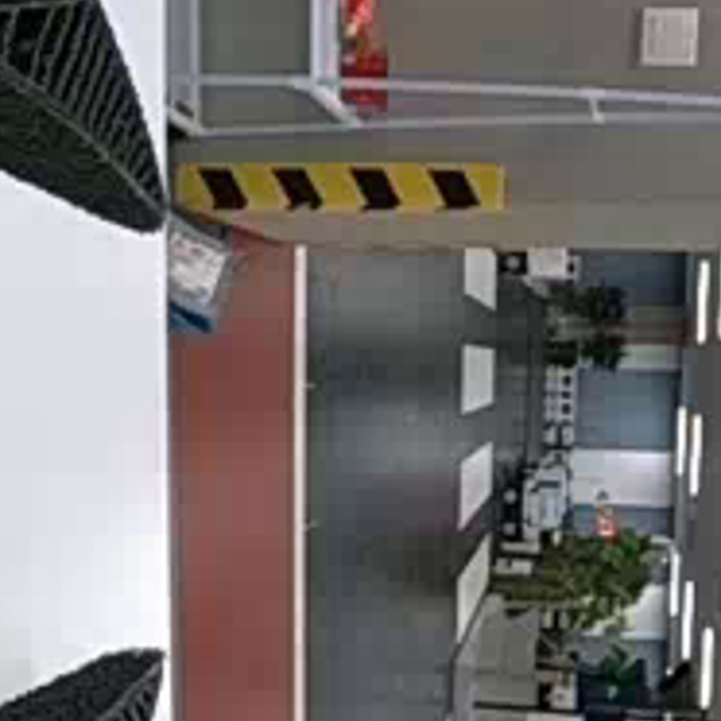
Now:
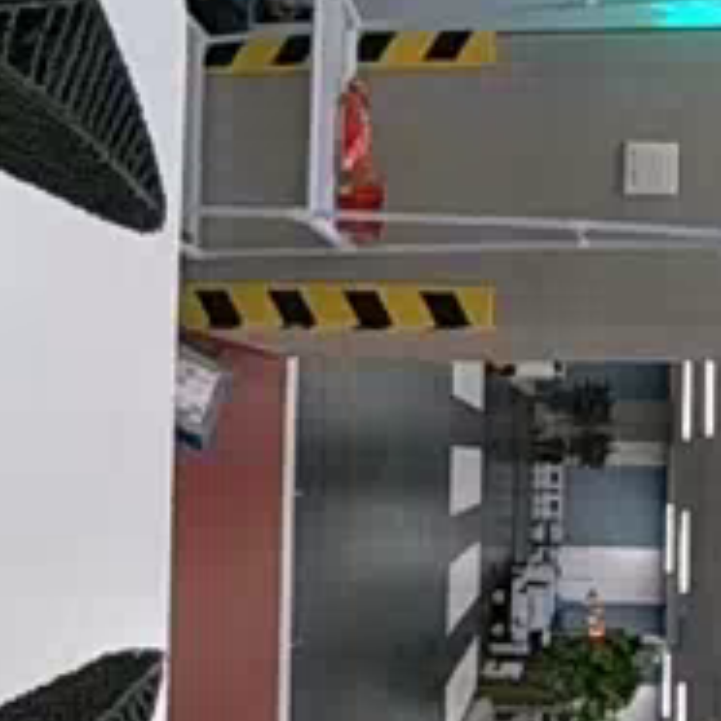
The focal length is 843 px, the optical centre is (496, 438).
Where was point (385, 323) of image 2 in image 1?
[393, 203]
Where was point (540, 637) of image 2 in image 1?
[551, 536]
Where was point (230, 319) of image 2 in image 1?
[235, 200]
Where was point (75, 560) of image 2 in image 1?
[61, 335]
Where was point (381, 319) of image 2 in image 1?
[389, 199]
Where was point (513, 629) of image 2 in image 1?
[524, 528]
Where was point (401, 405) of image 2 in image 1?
[413, 297]
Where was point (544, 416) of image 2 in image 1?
[558, 319]
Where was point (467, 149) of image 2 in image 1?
[476, 16]
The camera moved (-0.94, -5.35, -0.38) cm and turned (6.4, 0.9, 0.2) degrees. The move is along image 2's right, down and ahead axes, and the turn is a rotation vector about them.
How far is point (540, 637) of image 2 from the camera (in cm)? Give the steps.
In image 1: (551, 536)
Lens distortion: small
With the camera's turn undone = (551, 536) rotated by (-6.4, -0.9, -0.2) degrees = (539, 633)
Disparity in y = 633 − 637 = -4 px, too small to triangulate
Depth by eye ≈ 942.9 cm
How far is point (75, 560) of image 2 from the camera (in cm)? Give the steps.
In image 1: (61, 335)
Lens distortion: small
With the camera's turn undone = (61, 335) rotated by (-6.4, -0.9, -0.2) degrees = (47, 431)
Disparity in y = 431 − 560 = -129 px
Pixels from centre = 431 − 438 = -7 px
Depth = (focal length × move down − pixels from centre × move ahead) / disparity = (843 × (-5.35) − (-7) × (-0.38)) / (-129) = (-4510.05 − 2.66) / (-129) = -4512.71 / (-129) = 35.0 cm
